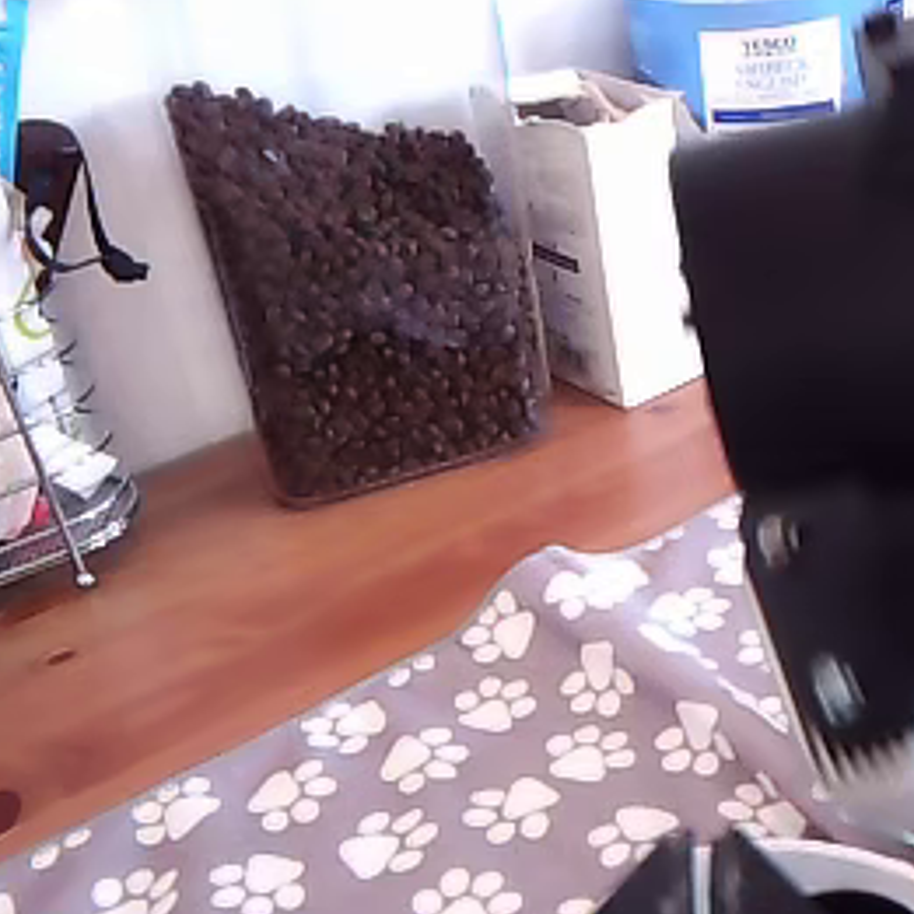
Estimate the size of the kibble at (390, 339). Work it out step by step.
Physical span: about 17.2 cm
Edges: (326, 117), (429, 470)
Span in the image = sqrt((429 - 326)^2 + (470 - 117)^2) = 368 px
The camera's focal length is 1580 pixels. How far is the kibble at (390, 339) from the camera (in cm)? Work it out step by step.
Distance = focal length * physical span / span in the image = 1580 * 17.2 / 368 = 73.8 cm
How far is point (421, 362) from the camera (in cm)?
73.9
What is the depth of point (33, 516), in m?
0.70
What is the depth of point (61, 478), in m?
0.70
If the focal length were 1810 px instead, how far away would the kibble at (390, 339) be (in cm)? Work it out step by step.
Distance = focal length * physical span / span in the image = 1810 * 17.2 / 368 = 84.6 cm
